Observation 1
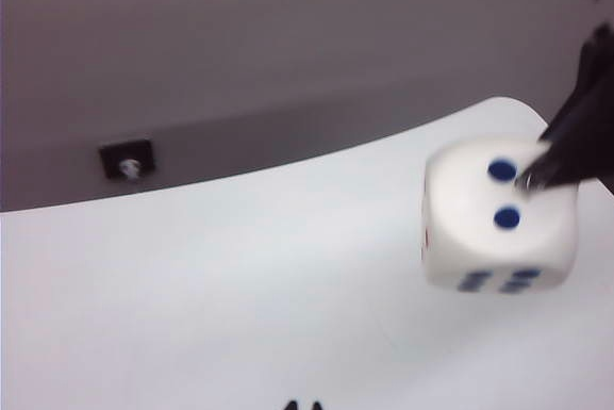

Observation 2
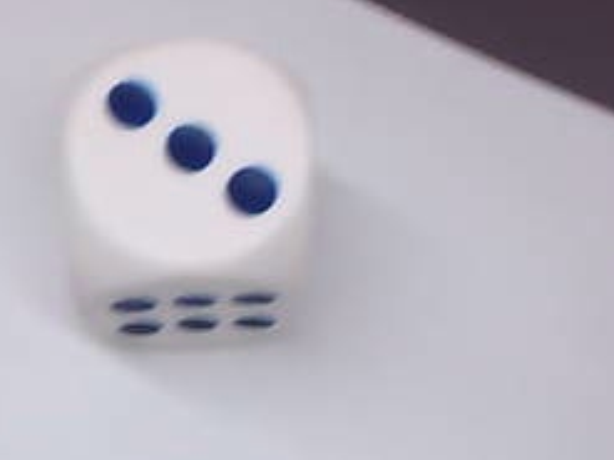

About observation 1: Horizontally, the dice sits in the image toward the right.
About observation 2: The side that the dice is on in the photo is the left.
